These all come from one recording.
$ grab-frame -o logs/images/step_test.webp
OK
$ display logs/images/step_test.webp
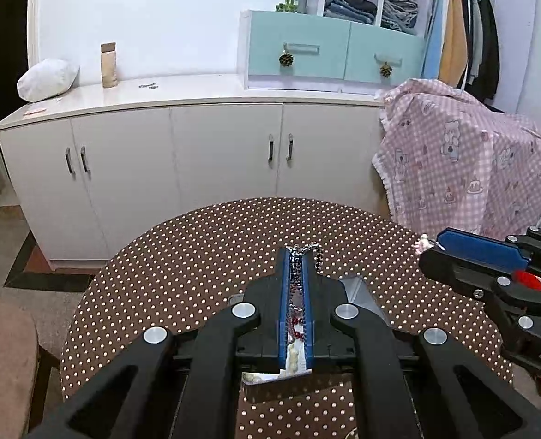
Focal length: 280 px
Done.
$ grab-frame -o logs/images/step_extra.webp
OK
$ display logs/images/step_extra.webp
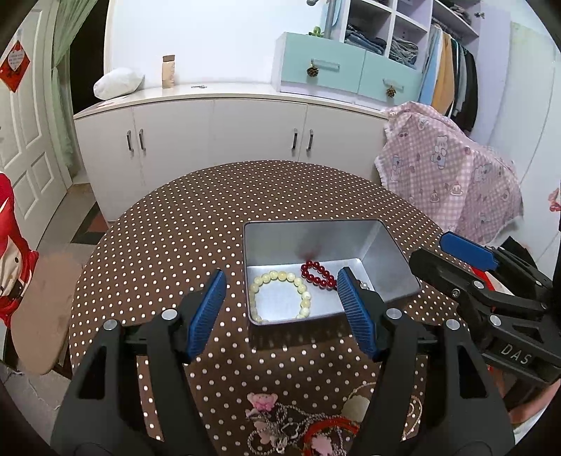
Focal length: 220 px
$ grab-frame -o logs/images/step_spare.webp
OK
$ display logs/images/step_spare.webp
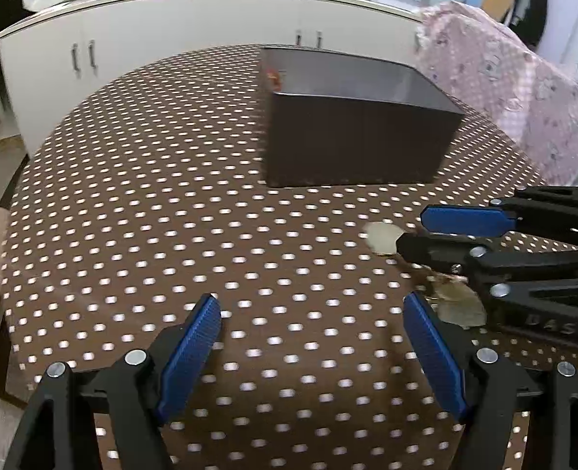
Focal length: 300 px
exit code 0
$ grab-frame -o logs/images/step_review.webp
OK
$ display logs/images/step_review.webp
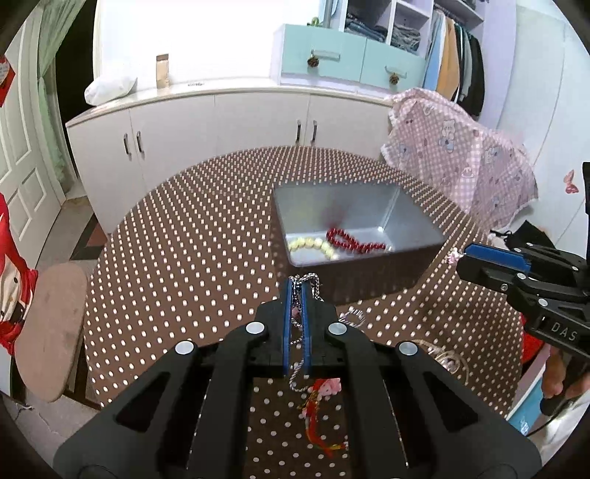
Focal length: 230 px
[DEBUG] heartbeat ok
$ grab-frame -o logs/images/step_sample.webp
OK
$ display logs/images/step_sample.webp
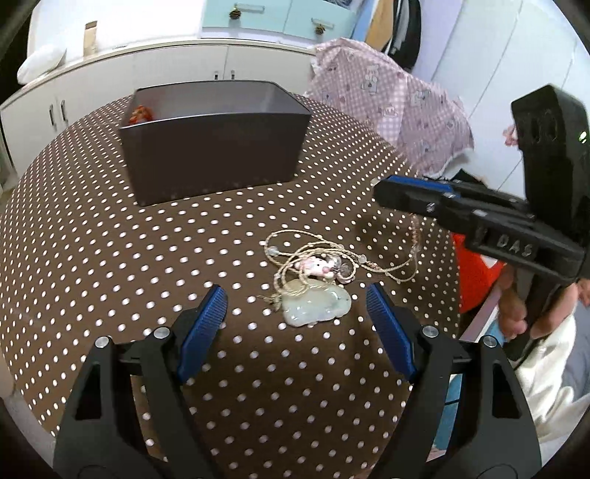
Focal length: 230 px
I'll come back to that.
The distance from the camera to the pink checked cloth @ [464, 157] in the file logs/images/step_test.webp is 27.5 inches.
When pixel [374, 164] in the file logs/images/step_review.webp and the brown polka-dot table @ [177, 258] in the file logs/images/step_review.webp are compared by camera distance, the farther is pixel [374, 164] in the file logs/images/step_review.webp.
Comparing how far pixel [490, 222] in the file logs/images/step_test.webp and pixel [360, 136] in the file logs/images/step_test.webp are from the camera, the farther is pixel [360, 136] in the file logs/images/step_test.webp.
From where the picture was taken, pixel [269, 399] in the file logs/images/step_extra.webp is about 4.9 inches away.
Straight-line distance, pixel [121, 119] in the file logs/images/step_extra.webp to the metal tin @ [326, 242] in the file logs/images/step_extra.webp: 38.9 inches.
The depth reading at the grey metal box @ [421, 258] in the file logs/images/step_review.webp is 6.7 inches.
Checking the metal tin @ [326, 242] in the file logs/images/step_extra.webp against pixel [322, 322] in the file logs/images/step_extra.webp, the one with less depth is pixel [322, 322] in the file logs/images/step_extra.webp.
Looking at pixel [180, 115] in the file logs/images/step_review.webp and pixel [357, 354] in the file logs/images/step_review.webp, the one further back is pixel [180, 115] in the file logs/images/step_review.webp.
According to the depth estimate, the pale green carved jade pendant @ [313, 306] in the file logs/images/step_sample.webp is 5.0 inches from the camera.
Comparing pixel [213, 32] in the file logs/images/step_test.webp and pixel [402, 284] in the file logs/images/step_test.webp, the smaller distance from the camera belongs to pixel [402, 284] in the file logs/images/step_test.webp.
